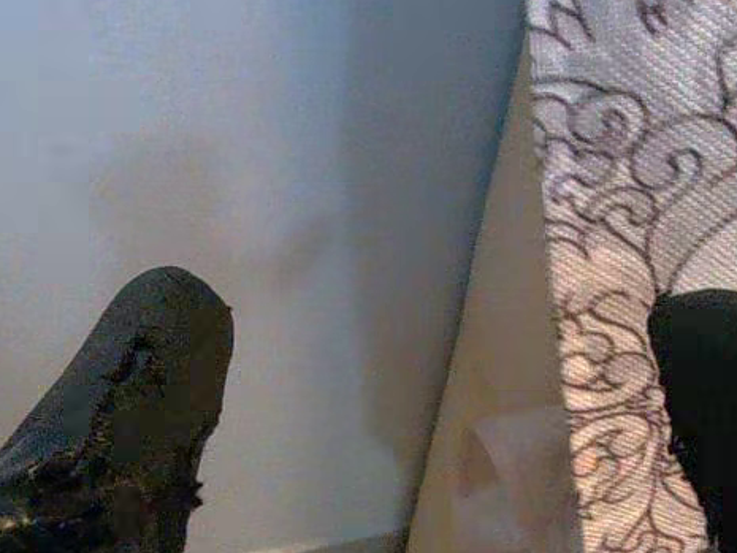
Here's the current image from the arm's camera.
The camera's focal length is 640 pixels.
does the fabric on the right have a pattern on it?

Yes, it does.

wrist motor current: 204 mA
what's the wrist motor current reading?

204 mA

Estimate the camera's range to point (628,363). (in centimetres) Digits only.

18.2

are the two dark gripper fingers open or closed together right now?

Open, spread apart.

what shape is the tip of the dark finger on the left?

The tip is rounded.

